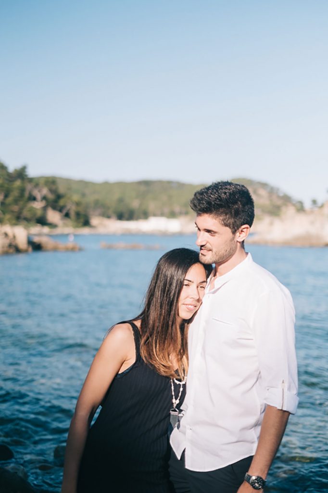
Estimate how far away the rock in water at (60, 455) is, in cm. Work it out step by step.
Edges: (60, 444), (58, 466)
True size ≈ 31.2 cm
Apparent size = √((60 - 58)² + (466 - 444)²) = 22 px
Focal length ≈ 460 px
Distance = focal length · true size / apparent size = 460 · 31.2 / 22 = 652.4 cm
